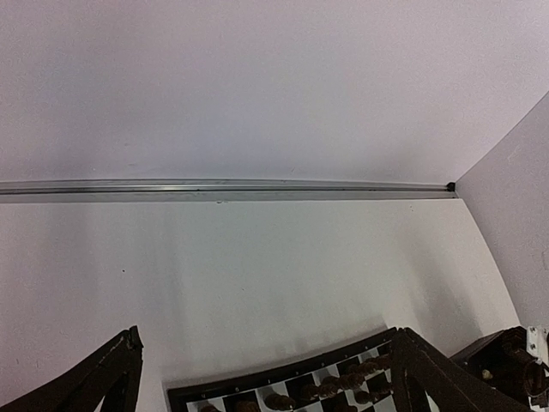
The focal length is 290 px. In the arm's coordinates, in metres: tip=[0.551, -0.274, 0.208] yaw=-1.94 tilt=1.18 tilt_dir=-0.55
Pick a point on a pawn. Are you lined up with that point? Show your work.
Pawn: at (277, 402)
Where the gripper would land if lowered vertically: (184, 380)
Error right in the picture ~ 0.080 m
Error up in the picture ~ -0.017 m
Picture right, in the arm's axes = (cos(yaw), sin(yaw)) = (cos(-1.94), sin(-1.94)) = (-0.361, -0.933)
Picture up, in the arm's axes = (-sin(yaw), cos(yaw)) = (0.933, -0.361)
Move = error right * picture right + error up * picture up = 0.080 * (-0.361, -0.933) + (-0.017) * (0.933, -0.361) = (-0.045, -0.069) m
Target = tip + move = (0.551, -0.274) + (-0.045, -0.069) = (0.506, -0.343) m
Length of the move = sqrt((-0.045)**2 + (-0.069)**2) = 0.082 m
Lined up (within 0.02 m)? 0.082 >= 0.02, so no
